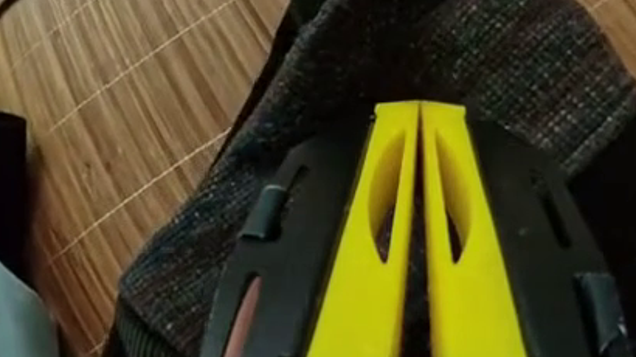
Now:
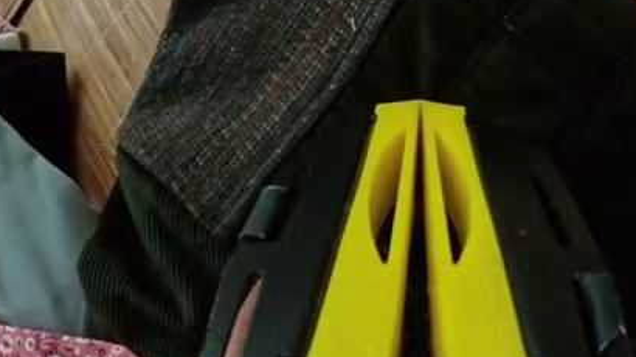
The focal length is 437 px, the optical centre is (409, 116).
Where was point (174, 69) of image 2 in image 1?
[222, 222]
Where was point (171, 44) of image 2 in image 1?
[223, 192]
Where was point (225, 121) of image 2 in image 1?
hidden
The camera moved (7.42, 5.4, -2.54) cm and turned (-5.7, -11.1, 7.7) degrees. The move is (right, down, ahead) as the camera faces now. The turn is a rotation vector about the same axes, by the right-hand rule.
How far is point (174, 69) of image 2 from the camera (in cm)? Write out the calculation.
Same point in image 1: (222, 222)
Lens distortion: too large to triangulate
Estimated depth: about 18.6 cm
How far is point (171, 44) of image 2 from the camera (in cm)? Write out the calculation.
Same point in image 1: (223, 192)
Lens distortion: too large to triangulate
Estimated depth: about 18.8 cm
